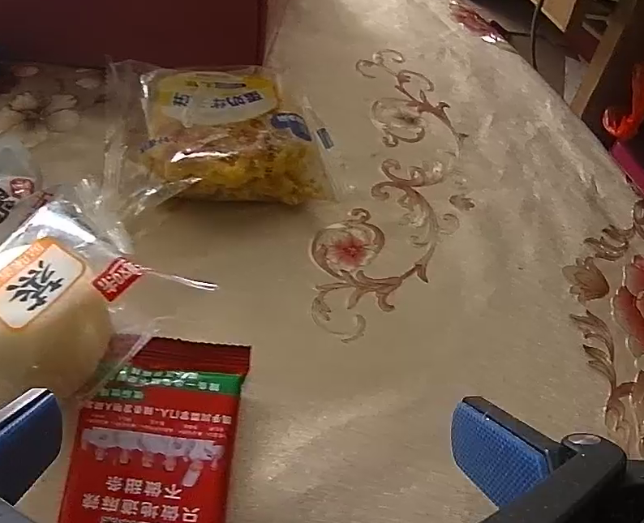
The table at (425,282) and the wrapped bun at (36,310): which of them is farther from the lens? I think the table.
please estimate depth for the yellow crispy snack at (230,136)
No need to be exact. It's about 26 centimeters away.
What is the distance between the camera and the flat red packet at (157,460)? No need to be exact. About 19 centimeters from the camera.
How far into the scene is point (461,30), counting from the camera? No need to be exact. It's roughly 40 centimeters from the lens.
What's the straight distance from the table at (425,282) over to the wrapped bun at (36,310)? No need to be exact. The distance is about 16 centimeters.
Which has the lower depth value, point (2,520) or point (50,495)? It's point (2,520).
Q: distance between the flat red packet at (157,460) and point (50,495)? No need to be exact. About 4 centimeters, straight-line.
What distance is there between the yellow crispy snack at (230,136) and point (208,275)? No need to be exact. About 6 centimeters apart.
